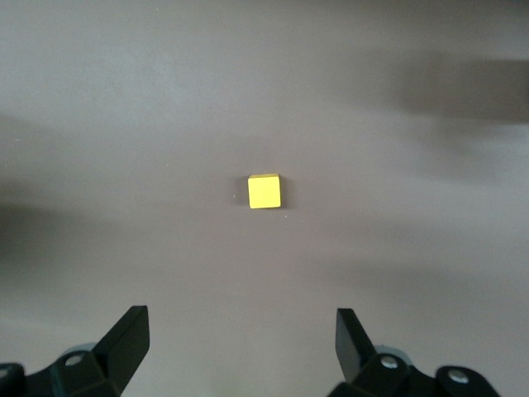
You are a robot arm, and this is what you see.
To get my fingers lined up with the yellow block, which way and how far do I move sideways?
Right: 0.9 centimeters.

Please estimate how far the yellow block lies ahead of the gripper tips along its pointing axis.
~35.0 centimeters.

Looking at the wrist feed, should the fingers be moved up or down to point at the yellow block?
Up.

